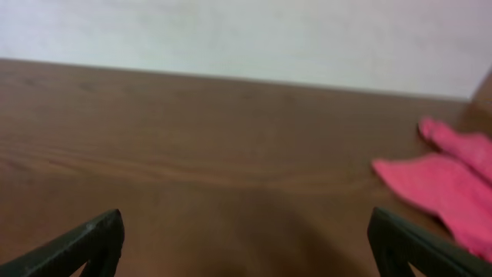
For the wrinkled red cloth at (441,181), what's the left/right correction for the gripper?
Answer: Right by 28.0 cm.
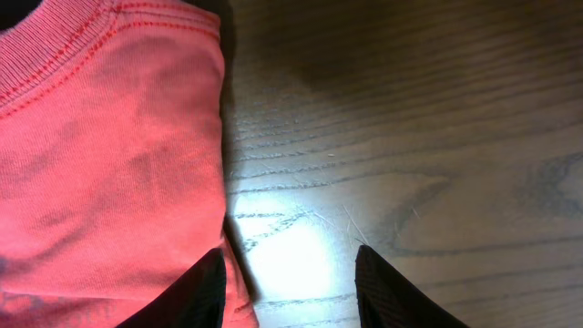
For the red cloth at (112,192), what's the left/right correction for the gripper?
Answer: Left by 9.4 cm.
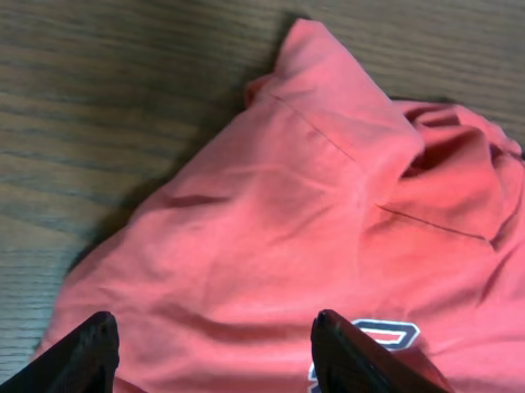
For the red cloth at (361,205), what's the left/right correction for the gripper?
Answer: Right by 7.2 cm.
